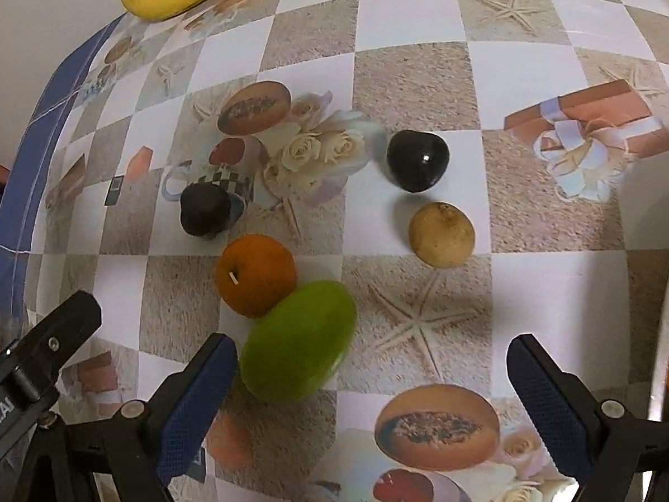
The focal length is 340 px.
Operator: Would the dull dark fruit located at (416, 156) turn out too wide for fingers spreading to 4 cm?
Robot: Nope.
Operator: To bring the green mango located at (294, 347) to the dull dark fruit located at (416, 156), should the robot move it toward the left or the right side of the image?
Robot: Right.
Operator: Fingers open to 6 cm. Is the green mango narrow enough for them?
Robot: Yep.
